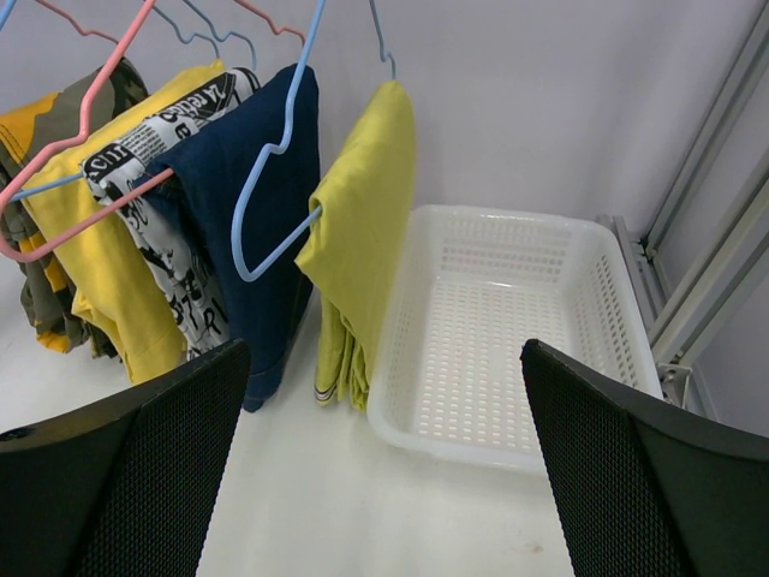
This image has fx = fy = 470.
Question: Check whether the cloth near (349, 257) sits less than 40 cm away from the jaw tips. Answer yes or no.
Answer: yes

